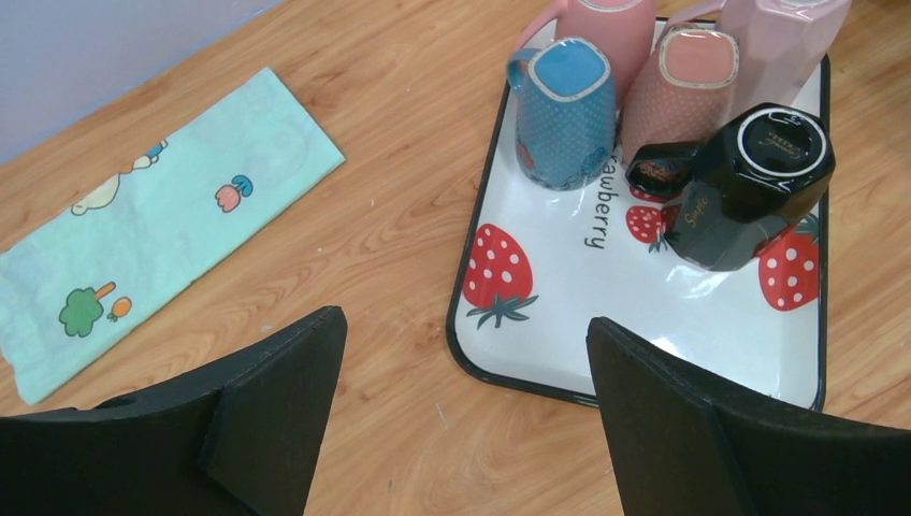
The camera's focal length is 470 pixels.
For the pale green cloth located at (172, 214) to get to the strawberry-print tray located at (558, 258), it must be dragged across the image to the right.
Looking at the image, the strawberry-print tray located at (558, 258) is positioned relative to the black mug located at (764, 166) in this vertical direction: down.
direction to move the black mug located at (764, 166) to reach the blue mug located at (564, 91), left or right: left
